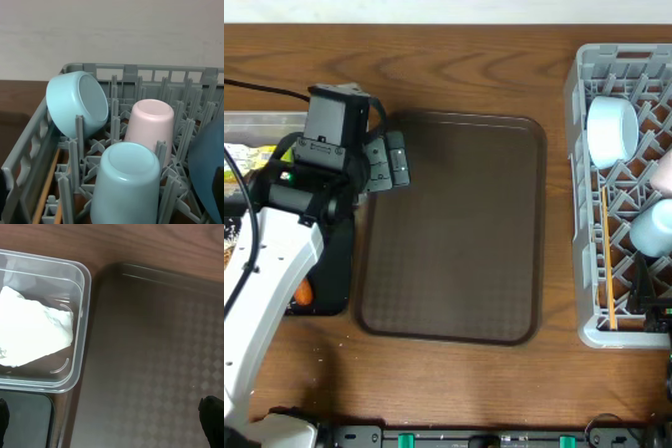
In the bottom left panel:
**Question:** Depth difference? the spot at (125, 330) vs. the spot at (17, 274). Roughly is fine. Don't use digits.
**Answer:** three inches

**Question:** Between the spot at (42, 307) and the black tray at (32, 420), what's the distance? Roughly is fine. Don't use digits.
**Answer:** six inches

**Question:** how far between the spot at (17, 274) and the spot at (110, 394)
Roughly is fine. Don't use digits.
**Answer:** eight inches

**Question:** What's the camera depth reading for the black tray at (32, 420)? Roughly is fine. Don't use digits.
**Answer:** ten inches

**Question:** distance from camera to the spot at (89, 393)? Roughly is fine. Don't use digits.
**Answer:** eleven inches

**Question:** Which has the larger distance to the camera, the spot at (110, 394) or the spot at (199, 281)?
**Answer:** the spot at (199, 281)

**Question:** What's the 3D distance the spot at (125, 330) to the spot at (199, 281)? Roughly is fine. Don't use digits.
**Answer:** six inches

